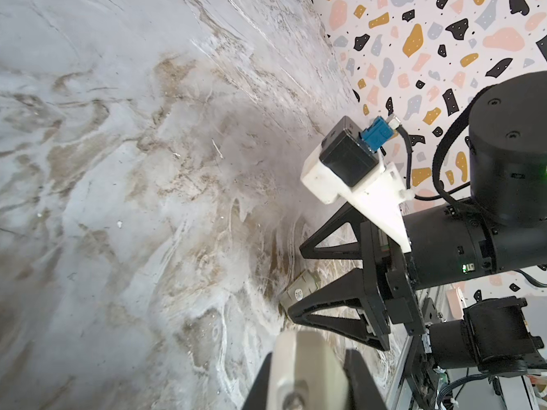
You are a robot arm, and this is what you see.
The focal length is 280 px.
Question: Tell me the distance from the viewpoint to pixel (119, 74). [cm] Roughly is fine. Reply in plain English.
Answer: It's 23 cm away.

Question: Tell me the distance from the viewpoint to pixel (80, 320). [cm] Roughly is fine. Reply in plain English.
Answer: It's 16 cm away.

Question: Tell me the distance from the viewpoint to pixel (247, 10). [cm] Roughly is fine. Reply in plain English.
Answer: It's 41 cm away.

